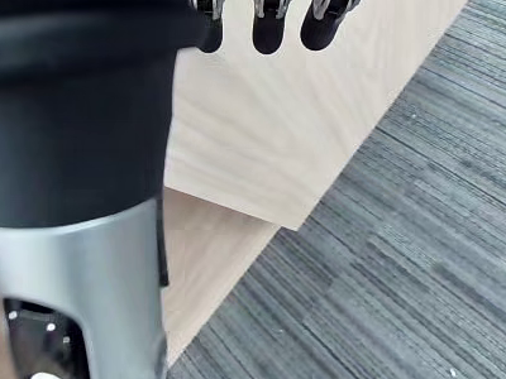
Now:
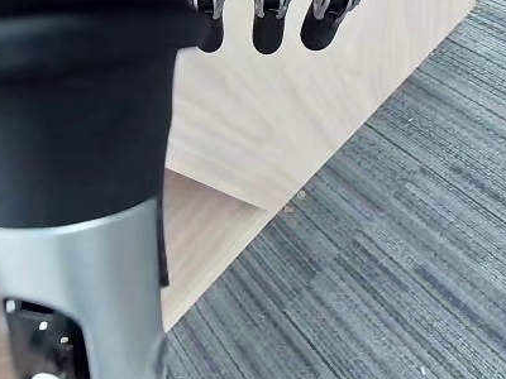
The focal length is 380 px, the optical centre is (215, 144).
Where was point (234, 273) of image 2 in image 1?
[246, 286]
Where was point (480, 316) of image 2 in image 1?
[504, 311]
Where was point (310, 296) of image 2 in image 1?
[328, 304]
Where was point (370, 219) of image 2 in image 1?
[382, 219]
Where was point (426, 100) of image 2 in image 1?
[428, 95]
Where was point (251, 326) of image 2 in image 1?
[269, 341]
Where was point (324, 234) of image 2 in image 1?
[337, 238]
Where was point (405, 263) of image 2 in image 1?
[423, 262]
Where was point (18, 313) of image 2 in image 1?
on the gripper
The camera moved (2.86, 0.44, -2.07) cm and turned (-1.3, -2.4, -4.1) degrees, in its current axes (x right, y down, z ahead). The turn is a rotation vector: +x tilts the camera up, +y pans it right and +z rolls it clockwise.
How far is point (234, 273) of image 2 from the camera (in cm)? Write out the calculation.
In image 1: (246, 286)
Lens distortion: small
Without the rotation = (246, 286) rotated by (1.3, 2.4, 4.1) degrees = (252, 279)
Disparity in x = 252 - 234 = 18 px
Pixels from centre = 252 - 215 = 37 px
Depth = (focal length * move right - pixels from centre * move ahead) / disparity = (380 * 2.86 - 37 * (-2.07)) / 18 = (1086.8 - (-76.59)) / 18 = 1163.39 / 18 = 64.6 cm
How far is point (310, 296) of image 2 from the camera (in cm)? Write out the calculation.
In image 1: (328, 304)
Lens distortion: small
Without the rotation = (328, 304) rotated by (1.3, 2.4, 4.1) degrees = (333, 304)
Disparity in x = 333 - 310 = 23 px
Pixels from centre = 333 - 215 = 118 px
Depth = (focal length * move right - pixels from centre * move ahead) / disparity = (380 * 2.86 - 118 * (-2.07)) / 23 = (1086.8 - (-244.26)) / 23 = 1331.06 / 23 = 57.9 cm
